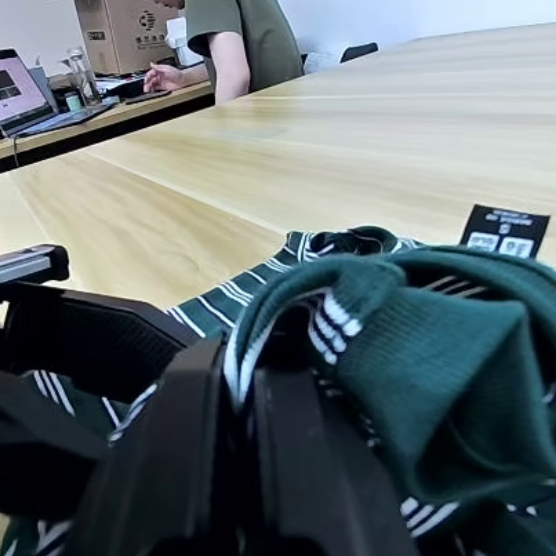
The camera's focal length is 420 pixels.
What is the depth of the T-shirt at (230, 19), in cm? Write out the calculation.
Physical size ≈ 23.7 cm
Opposite edges: (188, 33), (277, 4)
Size in pixels = √((277 − 188)² + (33 − 4)²) = 94 px
Depth = focal length × physical size / size in pixels = 420 × 23.7 / 94 = 105.9 cm
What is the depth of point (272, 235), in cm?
30.9
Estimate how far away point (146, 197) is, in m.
0.456
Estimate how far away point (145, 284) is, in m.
0.293
